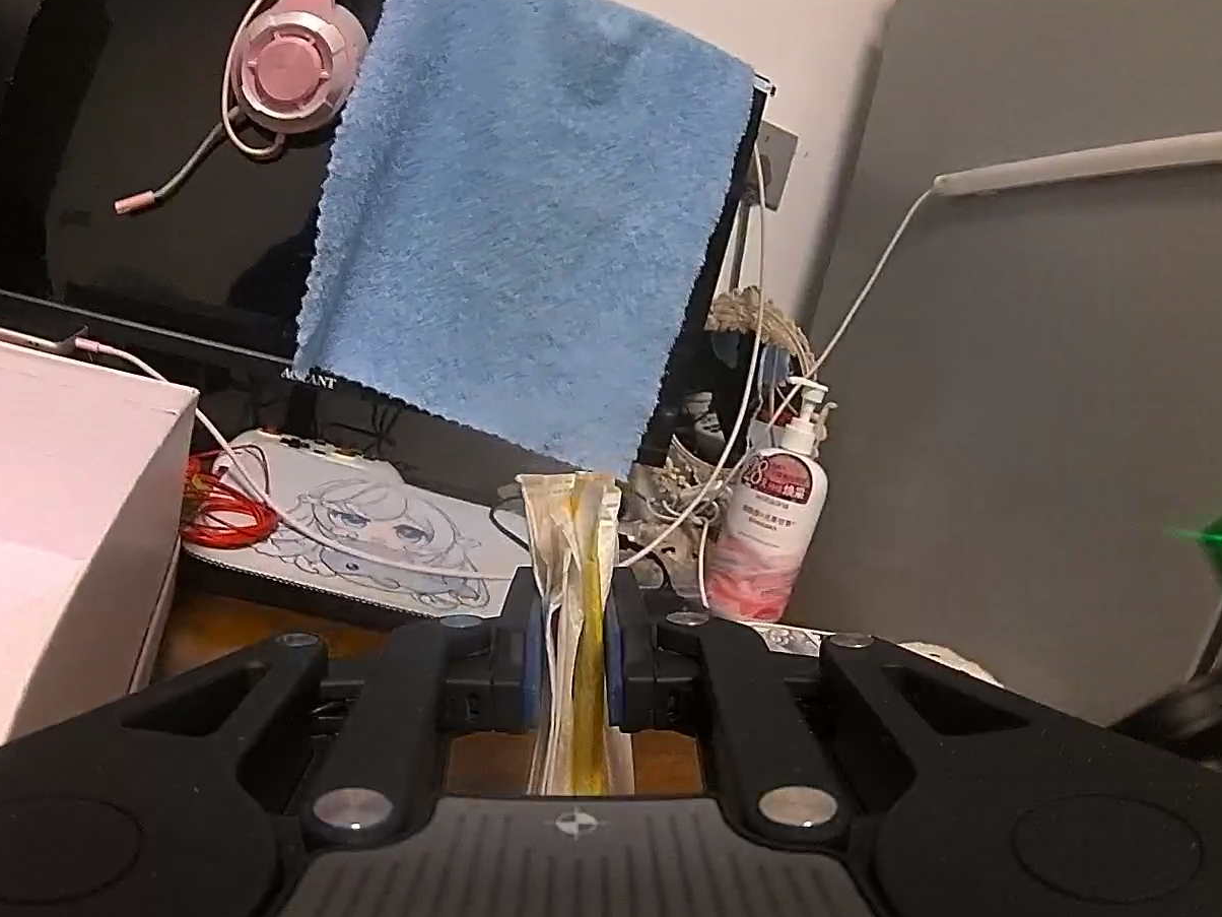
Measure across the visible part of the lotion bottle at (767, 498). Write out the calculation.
Physical size ≈ 6.9 cm
Edges: (734, 487), (819, 515)
Size in pixels = √((819 - 734)² + (515 - 487)²) = 89 px
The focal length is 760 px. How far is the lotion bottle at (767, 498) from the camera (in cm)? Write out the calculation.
Depth = focal length · physical size / size in pixels = 760 · 6.9 / 89 = 58.9 cm
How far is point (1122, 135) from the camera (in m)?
0.39
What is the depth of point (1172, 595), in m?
0.32
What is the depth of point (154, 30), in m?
0.43
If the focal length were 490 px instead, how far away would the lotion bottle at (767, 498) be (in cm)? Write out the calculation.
Depth = focal length · physical size / size in pixels = 490 · 6.9 / 89 = 38.0 cm
